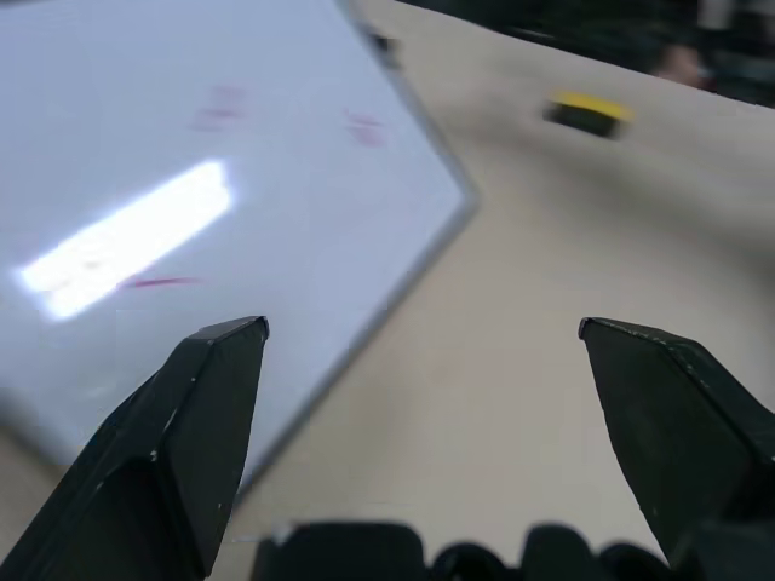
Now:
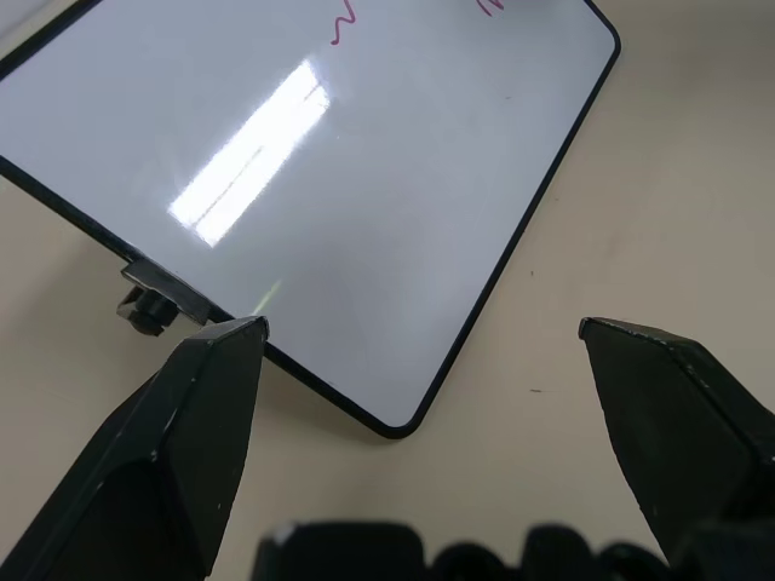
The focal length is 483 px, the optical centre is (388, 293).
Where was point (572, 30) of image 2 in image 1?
[437, 177]
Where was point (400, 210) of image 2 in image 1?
[238, 307]
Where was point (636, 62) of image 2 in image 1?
[488, 216]
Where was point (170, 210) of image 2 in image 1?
out of view
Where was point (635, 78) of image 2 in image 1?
[486, 229]
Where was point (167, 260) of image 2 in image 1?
out of view
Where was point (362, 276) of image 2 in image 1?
hidden
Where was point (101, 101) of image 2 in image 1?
out of view
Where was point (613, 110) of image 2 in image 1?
[466, 253]
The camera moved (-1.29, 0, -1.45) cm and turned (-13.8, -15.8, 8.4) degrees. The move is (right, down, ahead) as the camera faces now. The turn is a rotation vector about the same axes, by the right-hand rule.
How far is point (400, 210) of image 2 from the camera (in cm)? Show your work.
Same point in image 1: (238, 307)
Lens distortion: small
Corrected for the turn = (238, 307) rotated by (13.8, 15.8, -8.4) degrees = (370, 203)
Shift in x = 370 - 400 = -30 px
Pixels from centre = 370 - 388 = -18 px
Depth = (focal length · move right - pixels from centre · move ahead) / shift = (483 · (-1.29) - (-18) · (-1.45)) / (-30) = (-623.07 - 26.1) / (-30) = -649.17 / (-30) = 21.6 cm
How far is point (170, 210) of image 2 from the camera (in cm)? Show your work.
Same point in image 1: out of view, so can't triangulate
Depth by eye ≈ 17.0 cm
